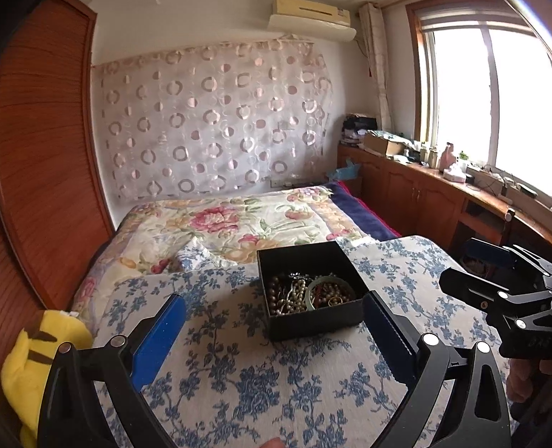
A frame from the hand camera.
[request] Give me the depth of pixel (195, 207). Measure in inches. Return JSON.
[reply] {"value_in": 52.3}
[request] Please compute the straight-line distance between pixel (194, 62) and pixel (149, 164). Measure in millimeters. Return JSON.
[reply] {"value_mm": 1065}
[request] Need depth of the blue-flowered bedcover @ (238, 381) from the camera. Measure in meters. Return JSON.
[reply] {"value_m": 0.197}
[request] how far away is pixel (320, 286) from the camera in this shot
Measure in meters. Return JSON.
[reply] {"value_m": 0.298}
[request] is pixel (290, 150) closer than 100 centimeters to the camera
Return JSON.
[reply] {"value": false}
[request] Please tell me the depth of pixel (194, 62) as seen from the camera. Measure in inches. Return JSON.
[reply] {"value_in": 58.7}
